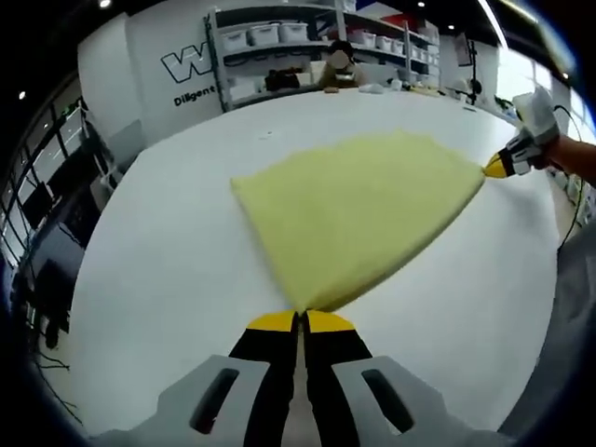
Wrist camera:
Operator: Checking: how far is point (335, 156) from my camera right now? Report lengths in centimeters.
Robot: Approximately 27.1 cm.
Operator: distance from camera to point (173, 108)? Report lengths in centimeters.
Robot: Somewhere near 168.9 cm.
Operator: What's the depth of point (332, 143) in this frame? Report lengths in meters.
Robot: 0.317 m from the camera.
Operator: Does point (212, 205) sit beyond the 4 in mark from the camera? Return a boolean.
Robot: True
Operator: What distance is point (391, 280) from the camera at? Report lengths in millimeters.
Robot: 134 mm.
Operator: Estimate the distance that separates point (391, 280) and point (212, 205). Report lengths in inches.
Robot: ~8.6 in
